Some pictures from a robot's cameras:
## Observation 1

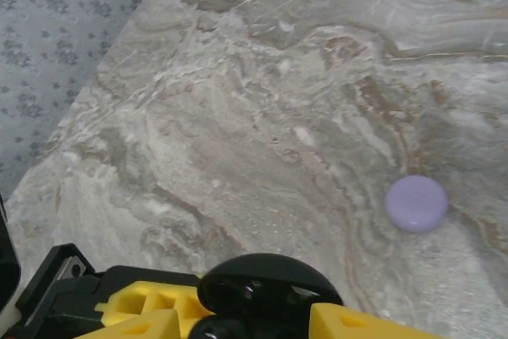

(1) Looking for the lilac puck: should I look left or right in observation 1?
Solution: right
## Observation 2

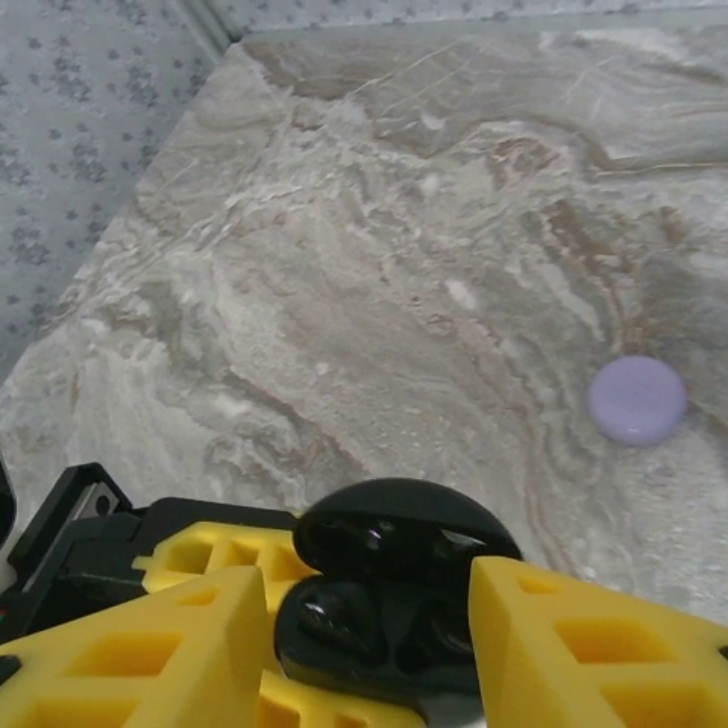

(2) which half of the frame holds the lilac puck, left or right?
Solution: right
